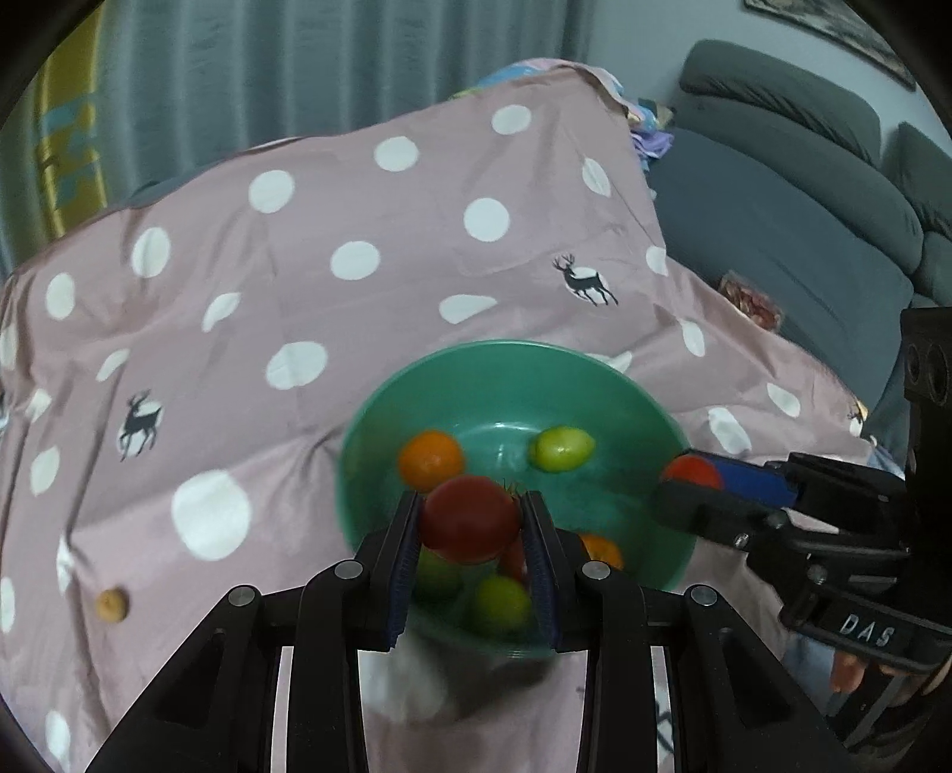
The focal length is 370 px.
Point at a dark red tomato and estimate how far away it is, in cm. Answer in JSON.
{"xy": [470, 516], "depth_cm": 10.3}
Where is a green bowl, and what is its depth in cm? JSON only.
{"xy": [494, 395], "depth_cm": 27.9}
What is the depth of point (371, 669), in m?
0.16
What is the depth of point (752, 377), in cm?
42.2
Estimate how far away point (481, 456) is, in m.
0.28
